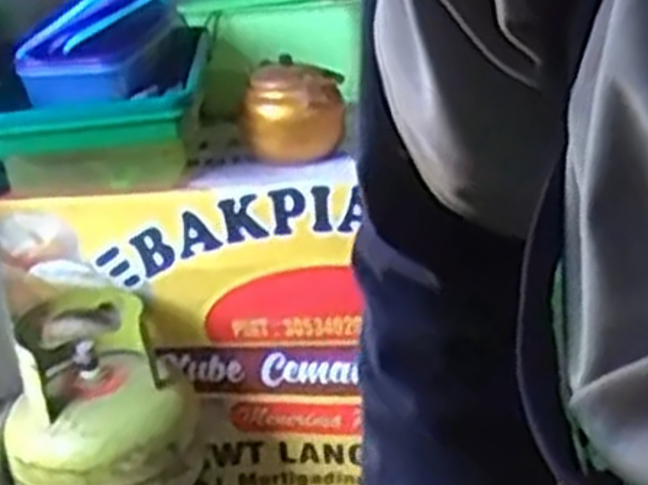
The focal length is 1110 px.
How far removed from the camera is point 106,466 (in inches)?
52.27

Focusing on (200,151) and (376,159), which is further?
(200,151)

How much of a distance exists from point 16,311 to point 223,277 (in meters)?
0.28

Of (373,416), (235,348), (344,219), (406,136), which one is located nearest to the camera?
(406,136)

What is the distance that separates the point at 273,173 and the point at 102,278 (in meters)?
0.26

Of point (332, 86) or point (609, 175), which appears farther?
point (332, 86)

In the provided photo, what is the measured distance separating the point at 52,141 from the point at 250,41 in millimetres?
320

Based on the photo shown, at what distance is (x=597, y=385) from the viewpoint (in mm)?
235

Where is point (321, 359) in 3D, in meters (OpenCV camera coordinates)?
(-0.004, 0.158, 1.494)

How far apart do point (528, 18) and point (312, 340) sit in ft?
4.02

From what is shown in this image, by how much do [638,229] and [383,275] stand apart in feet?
0.53

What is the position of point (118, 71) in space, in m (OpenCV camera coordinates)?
(-0.248, -0.206, 1.342)

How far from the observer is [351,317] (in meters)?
1.44

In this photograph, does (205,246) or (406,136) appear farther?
(205,246)

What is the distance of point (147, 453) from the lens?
134.8 cm

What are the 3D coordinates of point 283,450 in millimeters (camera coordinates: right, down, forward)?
(-57, 292, 1555)

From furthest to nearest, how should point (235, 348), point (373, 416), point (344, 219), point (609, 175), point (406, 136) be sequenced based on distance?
point (235, 348)
point (344, 219)
point (373, 416)
point (406, 136)
point (609, 175)

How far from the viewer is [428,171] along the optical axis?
33.7 cm

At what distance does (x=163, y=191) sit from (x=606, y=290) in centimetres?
115.8

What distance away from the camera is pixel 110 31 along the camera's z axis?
1323 millimetres

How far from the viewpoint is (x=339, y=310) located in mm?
1434

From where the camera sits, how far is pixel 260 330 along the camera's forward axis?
1464mm

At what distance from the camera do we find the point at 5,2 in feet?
4.83
